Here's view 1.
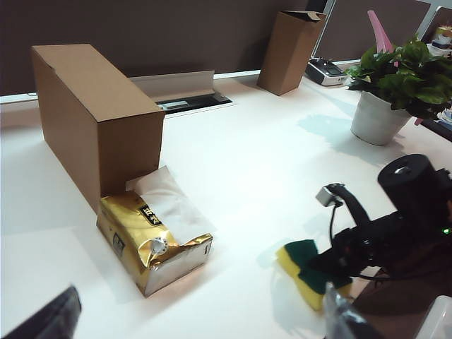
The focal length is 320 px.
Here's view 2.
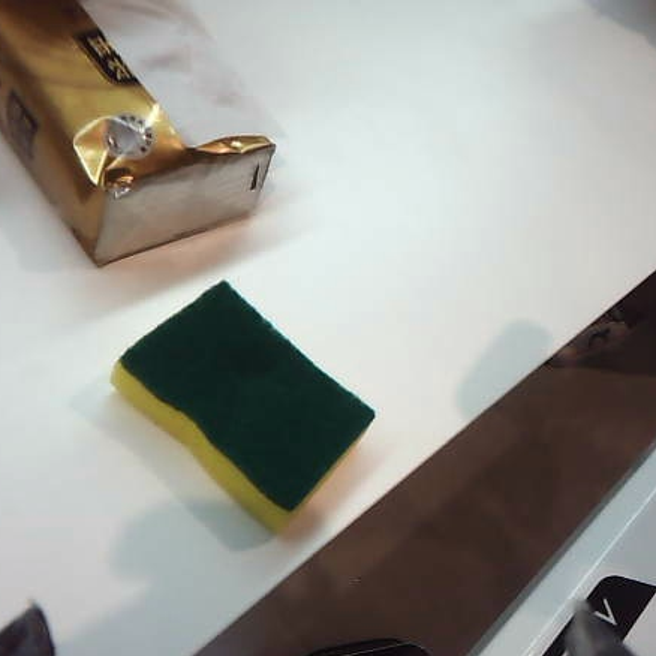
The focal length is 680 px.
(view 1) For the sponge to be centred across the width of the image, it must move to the left.
